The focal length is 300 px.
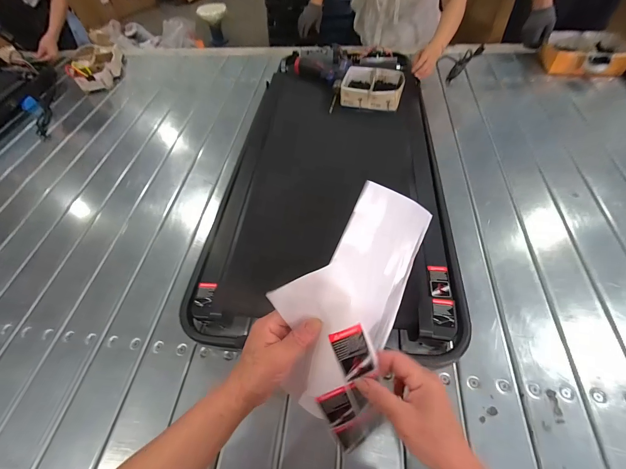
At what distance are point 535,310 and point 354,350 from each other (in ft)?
1.659

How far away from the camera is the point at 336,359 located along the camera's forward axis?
299 millimetres

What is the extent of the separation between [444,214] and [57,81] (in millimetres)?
1769

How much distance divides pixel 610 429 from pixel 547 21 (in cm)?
135.5

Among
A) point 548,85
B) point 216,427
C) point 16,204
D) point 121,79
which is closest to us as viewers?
point 216,427

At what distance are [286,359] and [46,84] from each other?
174.1cm

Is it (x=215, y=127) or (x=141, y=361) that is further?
(x=215, y=127)

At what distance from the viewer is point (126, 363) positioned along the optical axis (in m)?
0.582

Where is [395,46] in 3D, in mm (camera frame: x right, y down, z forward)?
(368, -841, 1322)

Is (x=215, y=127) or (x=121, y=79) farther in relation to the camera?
(x=121, y=79)

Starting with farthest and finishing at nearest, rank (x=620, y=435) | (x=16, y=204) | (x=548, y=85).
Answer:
(x=548, y=85)
(x=16, y=204)
(x=620, y=435)

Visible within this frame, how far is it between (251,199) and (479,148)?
70.5 centimetres

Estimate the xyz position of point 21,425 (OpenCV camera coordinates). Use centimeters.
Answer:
(-53.6, 35.2, 54.4)

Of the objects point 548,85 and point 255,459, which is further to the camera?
point 548,85

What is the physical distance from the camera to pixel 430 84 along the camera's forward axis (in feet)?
3.679

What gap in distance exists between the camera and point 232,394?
0.276 metres

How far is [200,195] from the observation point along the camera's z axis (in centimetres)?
86.1

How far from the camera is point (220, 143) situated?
990mm

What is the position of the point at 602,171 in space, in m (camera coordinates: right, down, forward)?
(0.800, -0.175, 0.818)

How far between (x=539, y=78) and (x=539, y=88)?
8.7 centimetres

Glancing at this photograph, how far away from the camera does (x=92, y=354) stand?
601 millimetres

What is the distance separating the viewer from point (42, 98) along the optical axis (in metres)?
1.273

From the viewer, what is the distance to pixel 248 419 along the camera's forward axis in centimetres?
50.5
